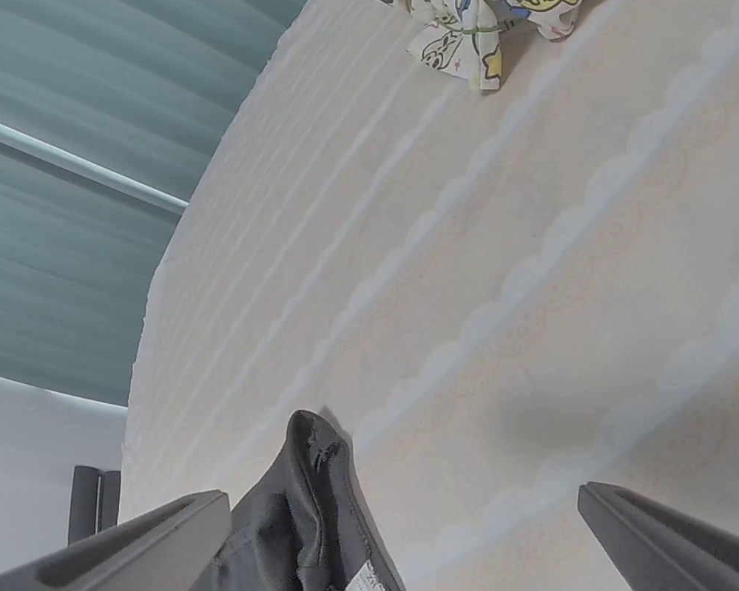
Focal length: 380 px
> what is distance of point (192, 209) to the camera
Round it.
Roughly 114 centimetres
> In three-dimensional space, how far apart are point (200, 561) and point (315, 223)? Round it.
Roughly 30 centimetres
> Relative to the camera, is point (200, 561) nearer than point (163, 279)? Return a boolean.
True
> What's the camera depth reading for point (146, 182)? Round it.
Roughly 148 centimetres
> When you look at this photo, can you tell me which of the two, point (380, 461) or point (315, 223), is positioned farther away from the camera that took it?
Point (315, 223)
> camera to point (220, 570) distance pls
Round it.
Roughly 26 centimetres
